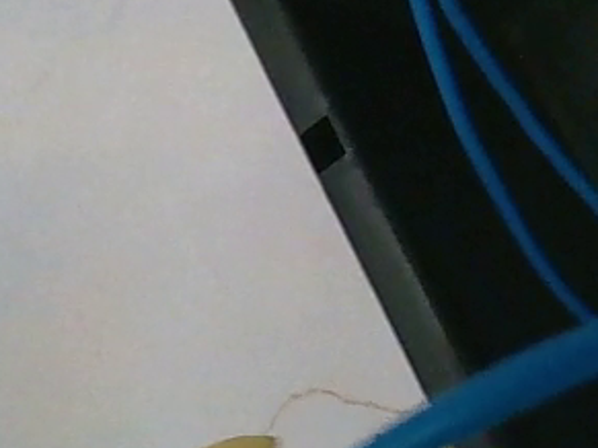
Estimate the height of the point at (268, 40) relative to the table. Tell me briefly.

It's 8.0 cm up.

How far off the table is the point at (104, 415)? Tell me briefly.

Its height is 0.0 cm.

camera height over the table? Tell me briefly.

It's 17.5 cm up.

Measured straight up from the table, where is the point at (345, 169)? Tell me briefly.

Its height is 7.9 cm.

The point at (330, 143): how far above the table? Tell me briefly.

Its height is 7.9 cm.

